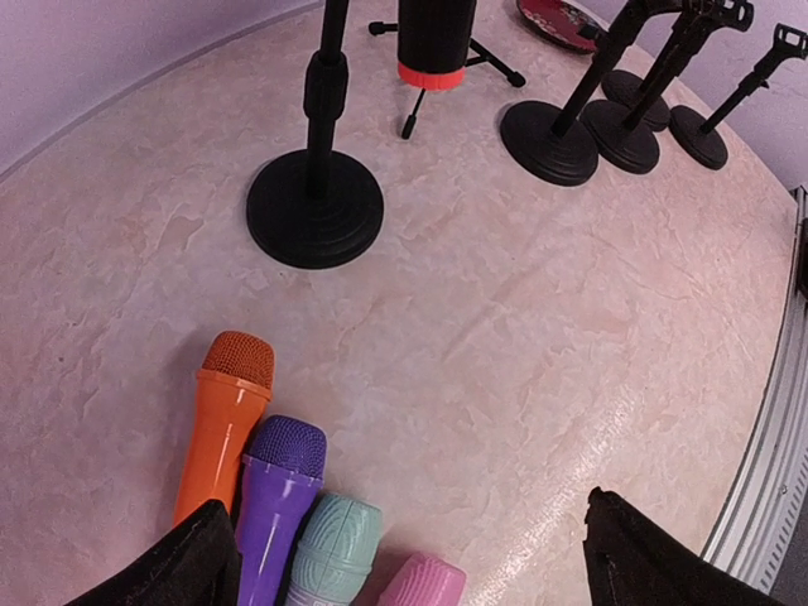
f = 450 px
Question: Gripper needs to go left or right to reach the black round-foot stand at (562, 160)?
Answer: right

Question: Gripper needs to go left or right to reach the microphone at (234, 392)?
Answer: left

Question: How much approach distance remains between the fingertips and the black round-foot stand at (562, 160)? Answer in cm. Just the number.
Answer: 37

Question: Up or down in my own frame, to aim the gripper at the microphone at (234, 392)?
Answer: down

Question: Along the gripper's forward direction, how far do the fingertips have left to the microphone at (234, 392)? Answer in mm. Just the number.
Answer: 131

